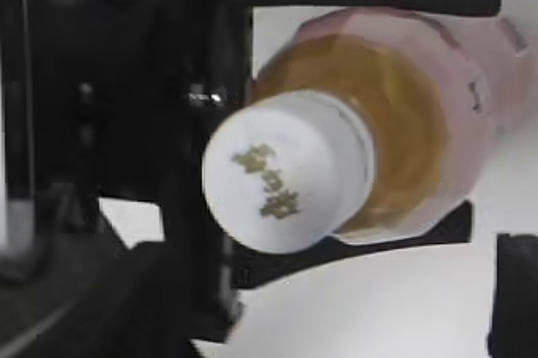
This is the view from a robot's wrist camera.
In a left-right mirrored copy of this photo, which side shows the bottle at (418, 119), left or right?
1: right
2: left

2

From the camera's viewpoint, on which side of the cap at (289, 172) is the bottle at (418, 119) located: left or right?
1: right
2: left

1

